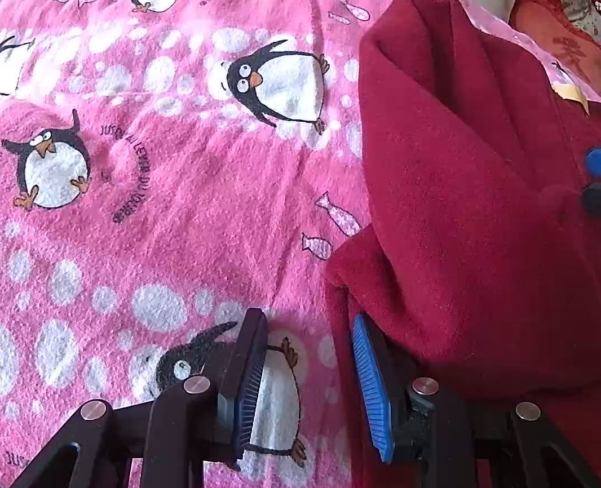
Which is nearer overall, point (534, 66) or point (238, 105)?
point (238, 105)

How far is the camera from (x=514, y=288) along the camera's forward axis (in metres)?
0.095

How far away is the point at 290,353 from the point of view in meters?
0.117

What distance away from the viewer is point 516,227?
9.6 cm

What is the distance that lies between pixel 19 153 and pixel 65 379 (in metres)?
0.093

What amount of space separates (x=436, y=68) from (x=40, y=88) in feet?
0.668

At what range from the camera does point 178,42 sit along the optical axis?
149 mm

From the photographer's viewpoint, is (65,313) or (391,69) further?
(391,69)

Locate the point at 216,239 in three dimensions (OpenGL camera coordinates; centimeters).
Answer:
(-3.1, 0.2, -12.5)

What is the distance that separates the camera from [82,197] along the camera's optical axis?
0.111 meters

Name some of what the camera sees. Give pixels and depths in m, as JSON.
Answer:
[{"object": "dark red fleece garment", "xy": [481, 221], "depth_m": 0.098}, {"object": "pink penguin-print blanket", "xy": [132, 221], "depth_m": 0.116}]

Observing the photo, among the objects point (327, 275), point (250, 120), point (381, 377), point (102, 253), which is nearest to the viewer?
point (381, 377)

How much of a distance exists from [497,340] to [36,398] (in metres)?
0.148

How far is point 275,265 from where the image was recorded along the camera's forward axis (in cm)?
12.8

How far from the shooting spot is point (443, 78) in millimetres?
147

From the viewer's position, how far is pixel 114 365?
9.4 cm

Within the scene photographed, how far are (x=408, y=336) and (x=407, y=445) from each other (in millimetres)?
38

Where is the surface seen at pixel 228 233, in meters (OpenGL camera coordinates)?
(-0.027, 0.004, -0.127)
